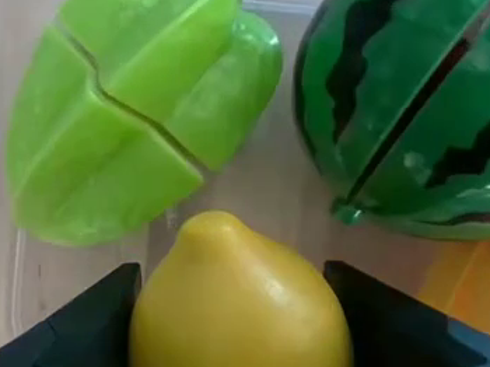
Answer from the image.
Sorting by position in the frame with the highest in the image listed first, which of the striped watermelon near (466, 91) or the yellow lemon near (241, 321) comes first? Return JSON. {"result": "the striped watermelon"}
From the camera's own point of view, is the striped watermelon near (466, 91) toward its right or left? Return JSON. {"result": "right"}
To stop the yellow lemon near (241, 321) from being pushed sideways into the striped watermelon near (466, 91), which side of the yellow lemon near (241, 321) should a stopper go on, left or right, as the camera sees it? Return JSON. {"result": "right"}
